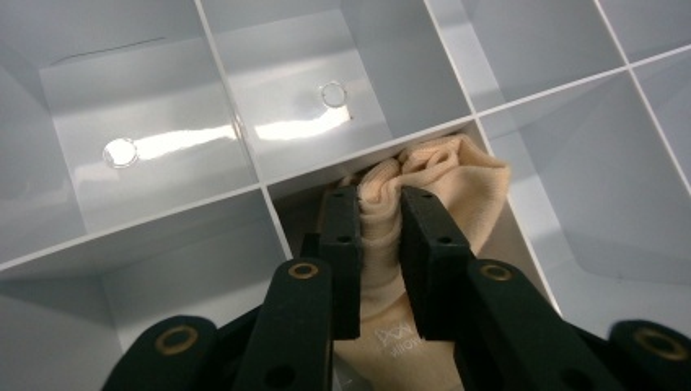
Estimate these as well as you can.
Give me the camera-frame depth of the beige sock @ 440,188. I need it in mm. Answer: 90 millimetres
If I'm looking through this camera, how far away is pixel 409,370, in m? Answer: 0.101 metres
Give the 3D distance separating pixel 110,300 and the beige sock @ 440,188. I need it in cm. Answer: 11.5 centimetres
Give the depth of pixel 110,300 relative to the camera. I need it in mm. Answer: 120 millimetres
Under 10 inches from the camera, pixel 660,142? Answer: yes
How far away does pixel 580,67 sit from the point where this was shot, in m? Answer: 0.128 metres
